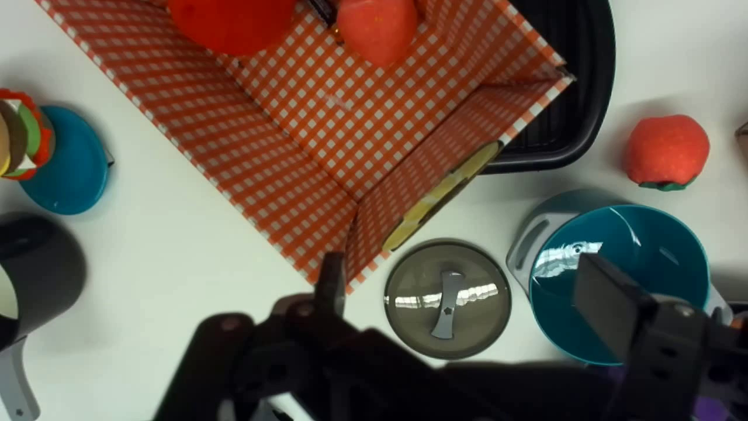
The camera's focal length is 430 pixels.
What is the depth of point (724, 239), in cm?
34.6
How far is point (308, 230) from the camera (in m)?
0.274
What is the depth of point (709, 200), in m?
0.341
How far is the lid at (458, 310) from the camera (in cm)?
39.2
